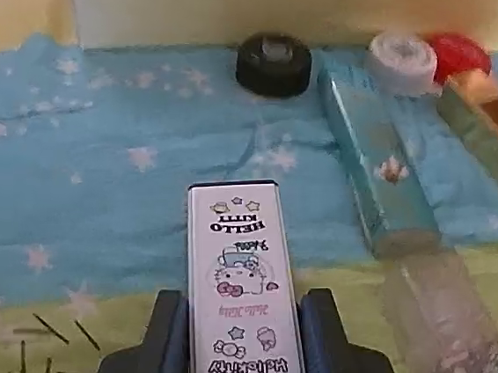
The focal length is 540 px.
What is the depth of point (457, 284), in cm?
13.2
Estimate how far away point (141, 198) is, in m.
0.165
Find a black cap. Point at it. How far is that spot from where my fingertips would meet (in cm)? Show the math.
Where the fingertips would meet: at (246, 306), depth ≈ 13.1 cm
Black cap: at (274, 65), depth ≈ 20.3 cm
Ahead = object depth − fingertip depth = 20.3 − 13.1 = 7.2 cm
Right of the fingertips ≈ 1.1 cm
Down from the fingertips ≈ -7.3 cm
Distance = √(ahead² + right² + down²) = √(7.2² + 1.1² + (-7.3)²) = 10.3 cm
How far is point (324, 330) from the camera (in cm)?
10.4
